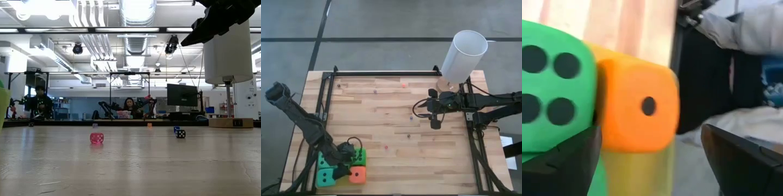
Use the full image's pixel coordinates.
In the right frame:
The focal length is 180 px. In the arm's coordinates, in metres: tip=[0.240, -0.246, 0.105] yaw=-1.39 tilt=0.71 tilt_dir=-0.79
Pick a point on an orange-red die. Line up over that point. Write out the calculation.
Orange-red die: at (638, 109)
Where the gripper would land: (626, 125)
Error right in the picture ≈ 0.012 m
Error up in the picture ≈ 0.013 m
Picture right, in the arm's axes = (cos(yaw), sin(yaw)) = (cos(-1.39), sin(-1.39)) = (0.180, -0.984)
Picture up, in the arm's axes = (-sin(yaw), cos(yaw)) = (0.984, 0.180)
Move = error right · picture right + error up · picture up = 0.012 · (0.180, -0.984) + 0.013 · (0.984, 0.180) = (0.015, -0.009) m
Goal = tip + move = (0.240, -0.246) + (0.015, -0.009) = (0.255, -0.255) m
Length of the move = √(0.015² + (-0.009)²) = 0.017 m
Already lined up (within 0.02 m)? 0.017 < 0.02, so yes
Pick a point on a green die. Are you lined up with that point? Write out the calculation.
Green die: at (524, 89)
Where the gripper would land: (626, 125)
Error right in the picture ≈ -0.067 m
Error up in the picture ≈ 0.024 m
Picture right, in the arm's axes = (cos(yaw), sin(yaw)) = (cos(-1.39), sin(-1.39)) = (0.180, -0.984)
Picture up, in the arm's axes = (-sin(yaw), cos(yaw)) = (0.984, 0.180)
Move = error right · picture right + error up · picture up = -0.067 · (0.180, -0.984) + 0.024 · (0.984, 0.180) = (0.012, 0.070) m
Goal = tip + move = (0.240, -0.246) + (0.012, 0.070) = (0.252, -0.176) m
Length of the move = √(0.012² + 0.070²) = 0.071 m
Lined up (within 0.02 m)? 0.071 ≥ 0.02, so no
